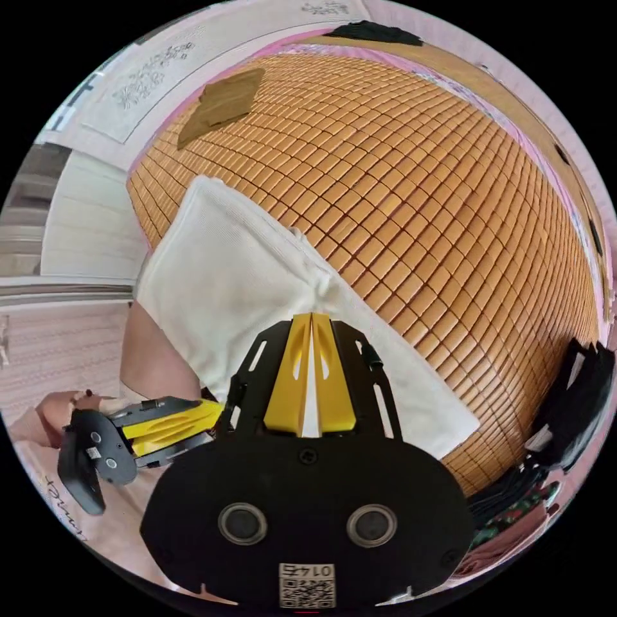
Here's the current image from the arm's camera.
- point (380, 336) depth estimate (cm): 15.5
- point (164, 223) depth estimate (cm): 29.6
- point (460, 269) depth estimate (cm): 18.6
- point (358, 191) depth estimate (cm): 21.0
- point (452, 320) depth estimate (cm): 19.2
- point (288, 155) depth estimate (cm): 22.8
